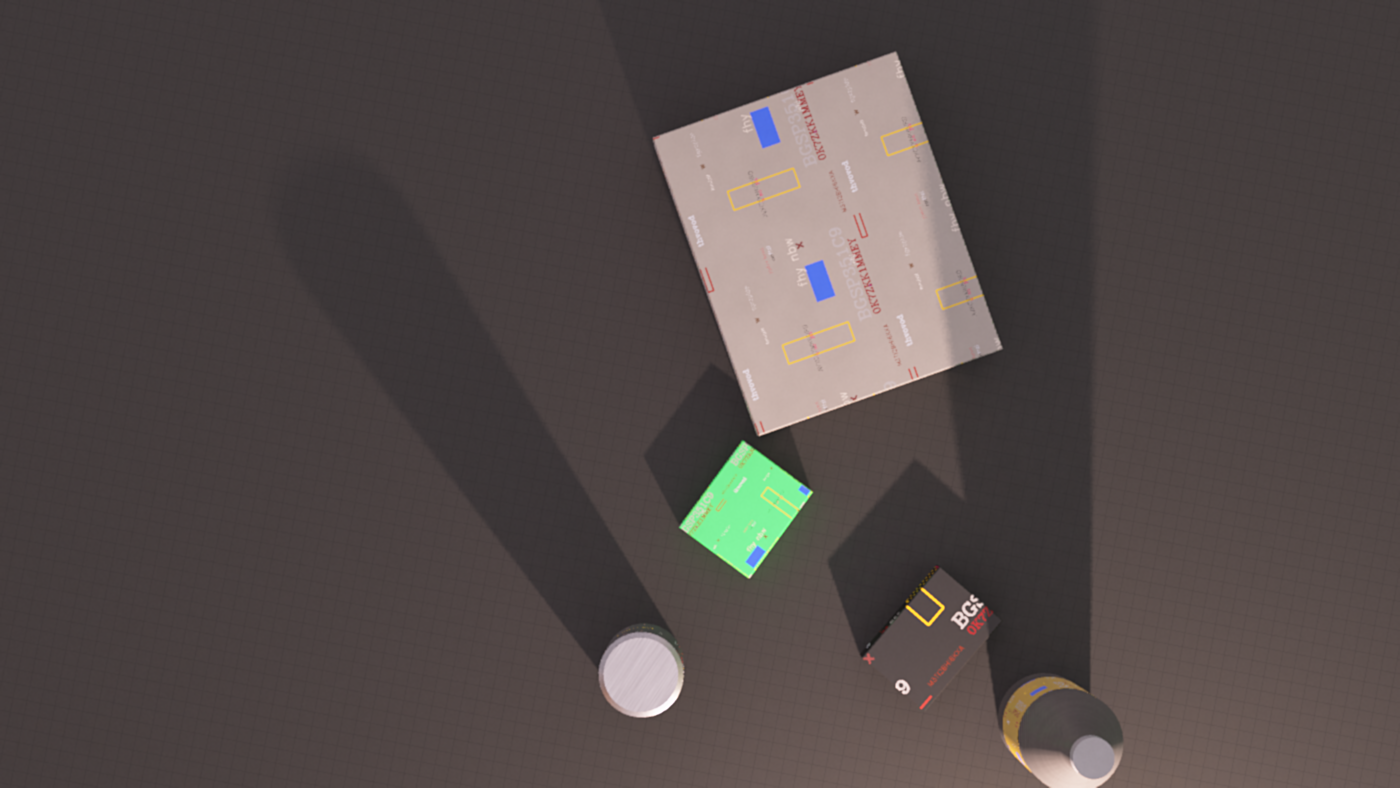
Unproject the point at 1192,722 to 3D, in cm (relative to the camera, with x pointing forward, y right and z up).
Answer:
(237.5, 40.4, -26.9)

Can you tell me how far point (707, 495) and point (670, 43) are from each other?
1.226 ft

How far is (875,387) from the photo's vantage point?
7.606ft

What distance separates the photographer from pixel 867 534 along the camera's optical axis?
2.378 m

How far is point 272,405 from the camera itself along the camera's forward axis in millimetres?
2381

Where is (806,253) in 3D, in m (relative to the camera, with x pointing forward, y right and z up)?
(2.320, 0.085, 0.112)

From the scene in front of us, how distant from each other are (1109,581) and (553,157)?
574mm

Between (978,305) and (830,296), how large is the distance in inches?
4.67

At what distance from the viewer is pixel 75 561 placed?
2.378 m

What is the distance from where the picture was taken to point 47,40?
93.97 inches

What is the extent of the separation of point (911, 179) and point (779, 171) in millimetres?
106

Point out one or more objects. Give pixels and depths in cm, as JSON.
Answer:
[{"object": "box", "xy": [745, 509], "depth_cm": 235.4}, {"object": "bottle", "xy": [1060, 731], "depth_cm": 214.7}]

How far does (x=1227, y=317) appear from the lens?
2.382 metres

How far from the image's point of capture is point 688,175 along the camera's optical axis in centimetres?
232.2

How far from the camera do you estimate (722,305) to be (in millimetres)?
2320
